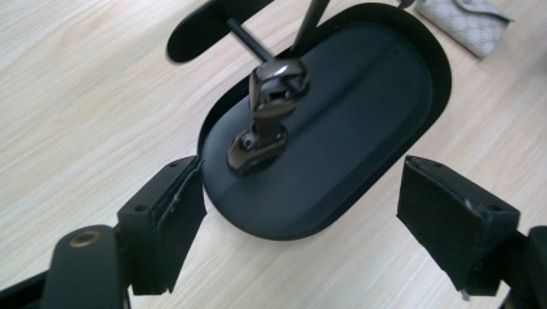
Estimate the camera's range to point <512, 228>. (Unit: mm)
64 mm
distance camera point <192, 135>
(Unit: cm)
27.2 cm
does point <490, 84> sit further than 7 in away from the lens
yes
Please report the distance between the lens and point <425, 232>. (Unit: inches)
3.4 in
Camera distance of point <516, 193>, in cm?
31.2 cm
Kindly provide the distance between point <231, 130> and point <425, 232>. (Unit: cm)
21.6 cm
